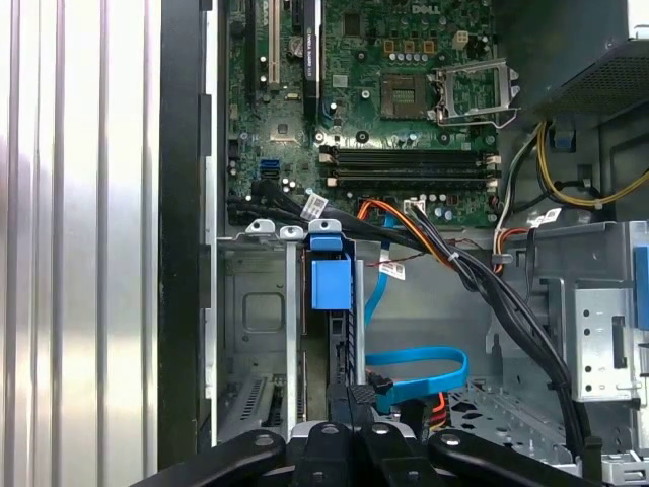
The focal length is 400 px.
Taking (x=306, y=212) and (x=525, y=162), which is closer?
(x=306, y=212)

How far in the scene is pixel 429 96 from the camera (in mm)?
365

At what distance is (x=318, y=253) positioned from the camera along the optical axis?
0.217m

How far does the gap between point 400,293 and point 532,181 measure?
165mm

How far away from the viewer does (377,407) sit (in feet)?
0.566

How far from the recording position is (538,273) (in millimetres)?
308

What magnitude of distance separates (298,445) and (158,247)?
0.408ft

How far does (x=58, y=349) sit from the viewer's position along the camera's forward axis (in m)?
0.356

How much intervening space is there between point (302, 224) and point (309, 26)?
0.474ft

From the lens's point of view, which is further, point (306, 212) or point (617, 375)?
point (306, 212)

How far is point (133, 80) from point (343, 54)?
197mm

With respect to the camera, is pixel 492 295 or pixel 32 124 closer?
pixel 492 295

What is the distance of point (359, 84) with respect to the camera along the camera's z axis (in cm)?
36.3

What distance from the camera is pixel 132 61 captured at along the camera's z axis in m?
0.373

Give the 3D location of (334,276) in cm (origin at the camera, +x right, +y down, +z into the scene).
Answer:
(0.6, 1.4, 21.3)

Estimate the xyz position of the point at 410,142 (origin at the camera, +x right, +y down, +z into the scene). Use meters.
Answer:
(0.079, -0.097, 0.363)

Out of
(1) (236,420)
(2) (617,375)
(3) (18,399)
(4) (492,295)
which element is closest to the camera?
(2) (617,375)

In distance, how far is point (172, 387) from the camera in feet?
0.626

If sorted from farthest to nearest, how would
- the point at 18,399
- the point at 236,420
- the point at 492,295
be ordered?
the point at 18,399
the point at 492,295
the point at 236,420

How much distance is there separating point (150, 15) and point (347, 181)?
250 mm

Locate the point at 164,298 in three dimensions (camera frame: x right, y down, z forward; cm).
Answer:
(-7.6, 2.4, 19.2)

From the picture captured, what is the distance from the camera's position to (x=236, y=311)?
1.190 ft

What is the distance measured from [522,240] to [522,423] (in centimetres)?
13.6
